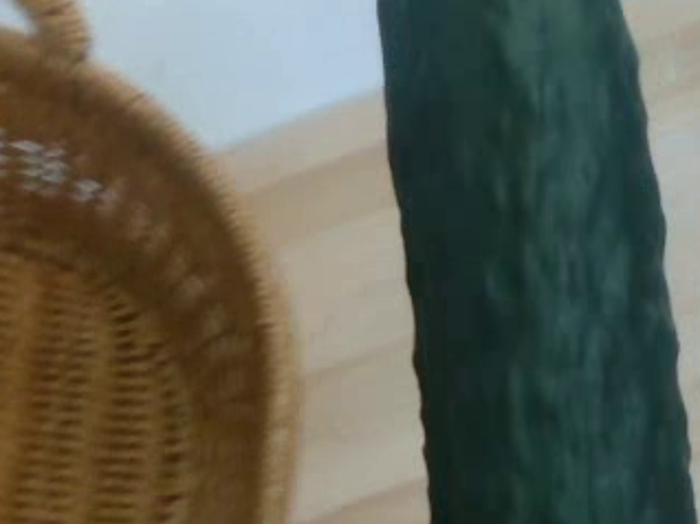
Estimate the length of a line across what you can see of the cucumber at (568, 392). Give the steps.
Physical size ≈ 2.9 cm
Edges: (421, 409), (680, 380)
Apparent size = sqrt((680 - 421)^2 + (409 - 380)^2) = 261 px
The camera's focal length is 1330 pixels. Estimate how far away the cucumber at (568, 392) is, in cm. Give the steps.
Distance = focal length * physical size / apparent size = 1330 * 2.9 / 261 = 14.8 cm
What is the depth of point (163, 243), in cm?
43.9
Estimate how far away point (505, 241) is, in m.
0.143
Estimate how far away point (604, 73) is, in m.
0.144
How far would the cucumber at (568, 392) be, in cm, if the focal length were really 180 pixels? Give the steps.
Distance = focal length * physical size / apparent size = 180 * 2.9 / 261 = 2.0 cm
